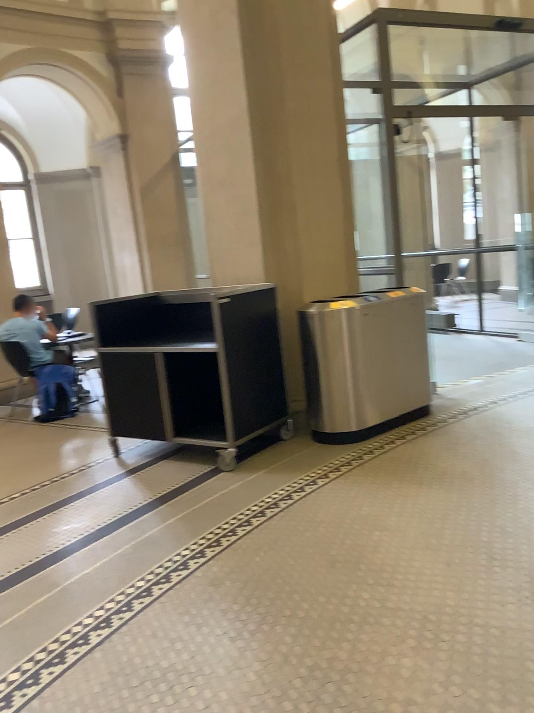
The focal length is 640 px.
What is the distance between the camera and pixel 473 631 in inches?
89.4

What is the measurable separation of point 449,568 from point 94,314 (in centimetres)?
322

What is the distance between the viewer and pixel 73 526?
141 inches

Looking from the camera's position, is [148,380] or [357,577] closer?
[357,577]

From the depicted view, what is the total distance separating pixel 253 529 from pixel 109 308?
2253 millimetres

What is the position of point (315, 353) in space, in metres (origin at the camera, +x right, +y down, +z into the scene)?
(0.34, -0.02, 4.50)

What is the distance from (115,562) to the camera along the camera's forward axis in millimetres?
3104

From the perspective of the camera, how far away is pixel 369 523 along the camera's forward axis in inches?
127

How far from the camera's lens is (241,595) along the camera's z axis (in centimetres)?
268

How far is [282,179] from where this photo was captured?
483 centimetres

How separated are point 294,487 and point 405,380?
4.64 ft

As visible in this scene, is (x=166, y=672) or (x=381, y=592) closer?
(x=166, y=672)

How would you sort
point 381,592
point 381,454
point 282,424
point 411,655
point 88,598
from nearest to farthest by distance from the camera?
point 411,655 < point 381,592 < point 88,598 < point 381,454 < point 282,424

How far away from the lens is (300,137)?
4896mm

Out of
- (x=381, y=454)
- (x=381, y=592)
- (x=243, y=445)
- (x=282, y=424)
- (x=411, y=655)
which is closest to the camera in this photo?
(x=411, y=655)

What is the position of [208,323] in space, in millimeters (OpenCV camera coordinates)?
(-402, -227, 4339)

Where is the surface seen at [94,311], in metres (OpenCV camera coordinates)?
(-1.30, -0.34, 4.83)

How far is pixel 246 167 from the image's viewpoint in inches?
188

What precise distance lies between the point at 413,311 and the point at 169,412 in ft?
6.64

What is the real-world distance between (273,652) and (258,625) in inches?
7.3

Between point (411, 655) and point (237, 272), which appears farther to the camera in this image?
point (237, 272)

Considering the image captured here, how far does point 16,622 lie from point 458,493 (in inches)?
88.9

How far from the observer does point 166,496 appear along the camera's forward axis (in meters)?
3.91
